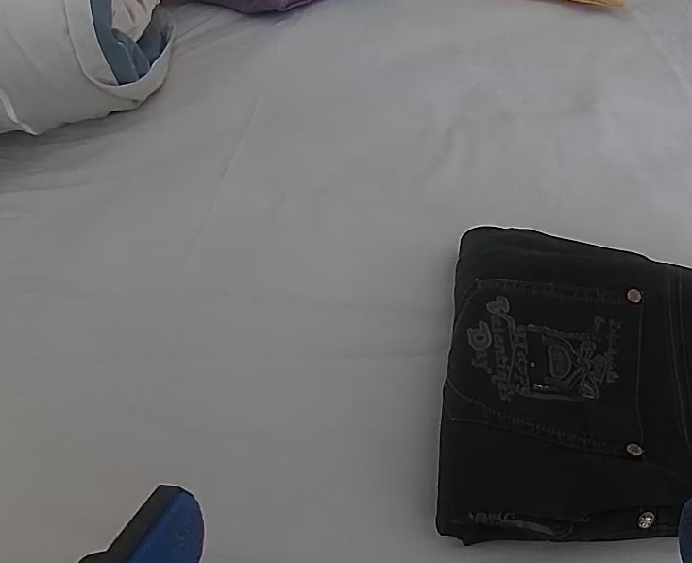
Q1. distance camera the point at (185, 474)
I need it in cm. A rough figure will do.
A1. It's 39cm away.

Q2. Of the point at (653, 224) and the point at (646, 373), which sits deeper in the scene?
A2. I think the point at (653, 224).

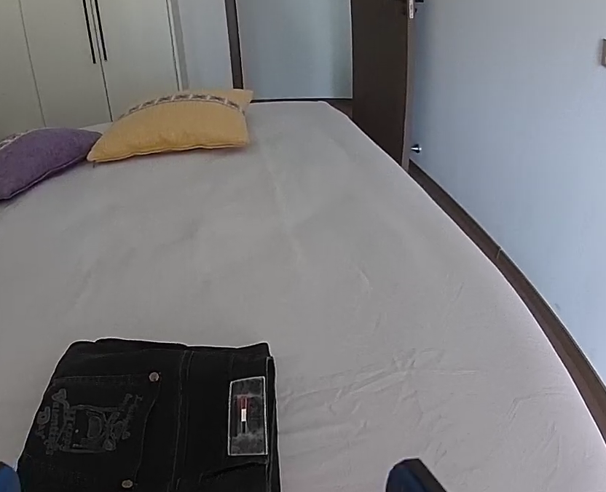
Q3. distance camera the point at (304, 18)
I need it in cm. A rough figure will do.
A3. It's 362cm away.

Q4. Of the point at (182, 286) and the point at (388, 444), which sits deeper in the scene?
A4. I think the point at (182, 286).

